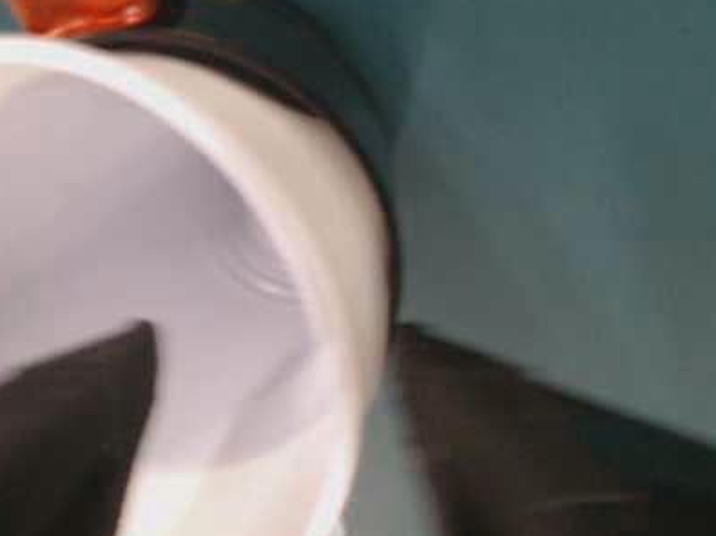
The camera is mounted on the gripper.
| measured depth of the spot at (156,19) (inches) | 6.2 |
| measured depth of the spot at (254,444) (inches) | 7.1 |
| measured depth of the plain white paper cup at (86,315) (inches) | 7.4 |
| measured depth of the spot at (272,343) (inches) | 8.1 |
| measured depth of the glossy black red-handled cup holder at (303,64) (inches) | 8.7 |
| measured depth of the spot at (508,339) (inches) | 9.5 |
